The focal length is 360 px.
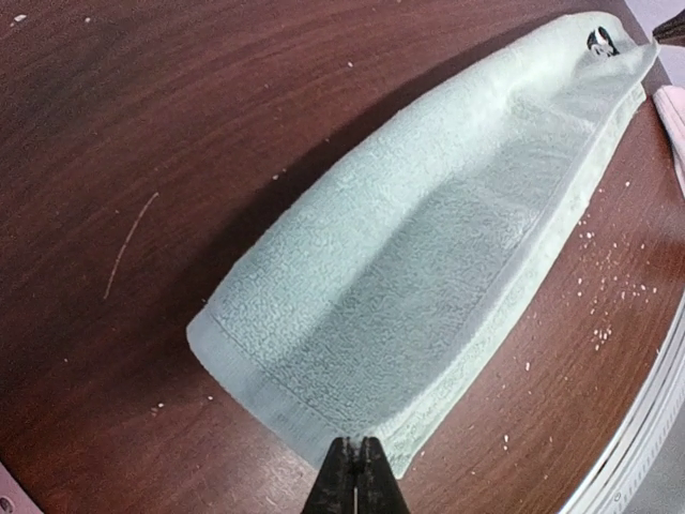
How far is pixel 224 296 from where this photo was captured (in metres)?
0.143

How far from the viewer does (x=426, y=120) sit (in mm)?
179

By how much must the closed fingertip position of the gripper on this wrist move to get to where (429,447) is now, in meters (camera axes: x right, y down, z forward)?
(0.044, 0.050, 0.094)

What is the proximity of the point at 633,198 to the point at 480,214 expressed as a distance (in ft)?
0.816

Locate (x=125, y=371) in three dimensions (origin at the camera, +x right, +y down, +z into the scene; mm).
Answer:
(-104, 47, 139)

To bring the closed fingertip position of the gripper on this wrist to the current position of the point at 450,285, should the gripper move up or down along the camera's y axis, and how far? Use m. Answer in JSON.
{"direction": "up", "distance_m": 0.045}

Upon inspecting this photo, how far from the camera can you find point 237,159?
0.162 m

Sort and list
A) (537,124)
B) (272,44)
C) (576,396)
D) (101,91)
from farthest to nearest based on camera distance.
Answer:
(576,396)
(537,124)
(272,44)
(101,91)

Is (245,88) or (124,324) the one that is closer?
(124,324)

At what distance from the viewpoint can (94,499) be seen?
0.125m

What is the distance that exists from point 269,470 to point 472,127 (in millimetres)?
212

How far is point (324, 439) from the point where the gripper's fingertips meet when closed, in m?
0.025

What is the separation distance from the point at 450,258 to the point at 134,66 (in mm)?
189

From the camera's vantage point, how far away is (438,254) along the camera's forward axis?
0.162 meters

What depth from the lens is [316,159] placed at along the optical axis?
175 millimetres

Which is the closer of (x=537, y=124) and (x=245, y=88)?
(x=245, y=88)

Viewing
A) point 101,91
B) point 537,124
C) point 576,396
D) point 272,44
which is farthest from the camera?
point 576,396

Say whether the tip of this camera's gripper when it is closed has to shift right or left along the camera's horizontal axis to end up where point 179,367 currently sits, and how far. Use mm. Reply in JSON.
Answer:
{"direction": "left", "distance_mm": 80}

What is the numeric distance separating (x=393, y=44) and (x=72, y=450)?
29.1cm

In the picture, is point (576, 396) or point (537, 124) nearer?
point (537, 124)

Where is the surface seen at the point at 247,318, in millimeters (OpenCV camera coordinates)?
(-41, 20, 139)

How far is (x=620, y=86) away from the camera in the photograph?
20.8 centimetres

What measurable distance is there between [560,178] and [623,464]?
313 millimetres

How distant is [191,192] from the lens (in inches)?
6.07

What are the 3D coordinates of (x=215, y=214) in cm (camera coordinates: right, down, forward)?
(-6.3, -2.5, 15.8)

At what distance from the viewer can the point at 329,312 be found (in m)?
0.150

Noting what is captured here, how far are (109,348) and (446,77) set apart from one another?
24.6 centimetres
